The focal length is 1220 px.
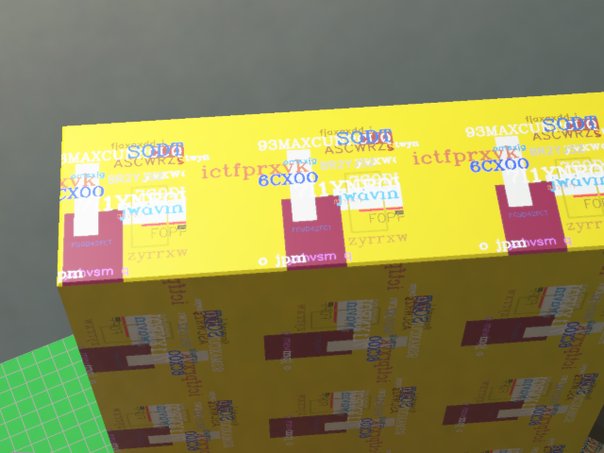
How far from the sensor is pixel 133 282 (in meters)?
0.343

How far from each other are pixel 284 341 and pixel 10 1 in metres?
0.418

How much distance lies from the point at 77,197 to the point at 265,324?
68mm

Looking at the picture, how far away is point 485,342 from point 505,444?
89 mm

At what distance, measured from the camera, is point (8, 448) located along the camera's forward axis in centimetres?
61.7

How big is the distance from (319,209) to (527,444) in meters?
0.166

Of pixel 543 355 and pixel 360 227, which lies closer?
pixel 360 227

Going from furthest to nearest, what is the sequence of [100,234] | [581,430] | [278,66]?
1. [278,66]
2. [581,430]
3. [100,234]

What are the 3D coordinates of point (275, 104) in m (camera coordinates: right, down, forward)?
(-0.020, -0.092, 0.920)

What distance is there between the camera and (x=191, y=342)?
0.376m

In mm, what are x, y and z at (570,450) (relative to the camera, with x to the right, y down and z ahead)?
(105, 88, 477)

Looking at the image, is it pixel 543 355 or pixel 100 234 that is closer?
pixel 100 234

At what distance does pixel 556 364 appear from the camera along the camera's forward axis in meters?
0.410

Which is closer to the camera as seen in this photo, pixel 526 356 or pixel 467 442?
pixel 526 356

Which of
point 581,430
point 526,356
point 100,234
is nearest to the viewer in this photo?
point 100,234

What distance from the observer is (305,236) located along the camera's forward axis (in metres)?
0.349

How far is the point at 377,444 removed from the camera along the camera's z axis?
45.7cm

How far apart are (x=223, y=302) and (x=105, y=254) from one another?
37mm

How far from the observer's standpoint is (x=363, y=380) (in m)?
0.409

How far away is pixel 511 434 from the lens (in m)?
0.458

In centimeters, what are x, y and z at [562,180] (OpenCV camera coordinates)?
(7.7, -1.4, 36.0)

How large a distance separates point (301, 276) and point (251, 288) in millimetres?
15

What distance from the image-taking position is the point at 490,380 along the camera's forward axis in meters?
0.417
